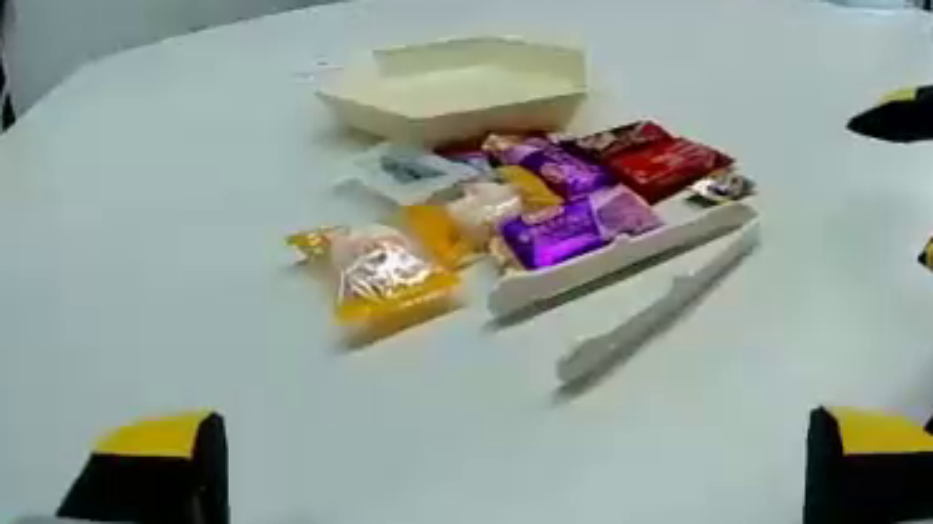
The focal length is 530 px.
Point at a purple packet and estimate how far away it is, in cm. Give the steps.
Location: (548, 236)
Opposite edges: (509, 249), (595, 221)
Size in the image = √((595 - 509)² + (249 - 221)²) = 90 px
Real size ≈ 4.0 cm
Distance = focal length × real size / size in the image = 530 × 4.0 / 90 = 23.6 cm
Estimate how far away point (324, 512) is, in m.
0.126
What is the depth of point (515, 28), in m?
0.701
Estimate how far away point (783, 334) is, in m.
0.185
